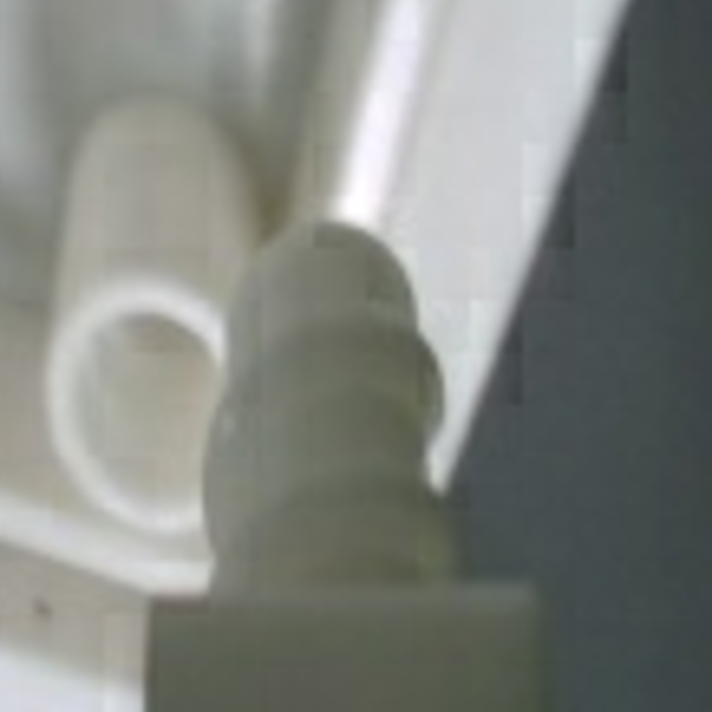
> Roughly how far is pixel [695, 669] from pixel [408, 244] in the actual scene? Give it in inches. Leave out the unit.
4.9
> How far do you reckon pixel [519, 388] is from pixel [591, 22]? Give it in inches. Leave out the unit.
2.8
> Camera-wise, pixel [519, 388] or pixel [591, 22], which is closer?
pixel [591, 22]
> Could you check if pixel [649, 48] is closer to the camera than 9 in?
yes
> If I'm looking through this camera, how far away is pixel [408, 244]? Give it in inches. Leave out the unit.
5.8
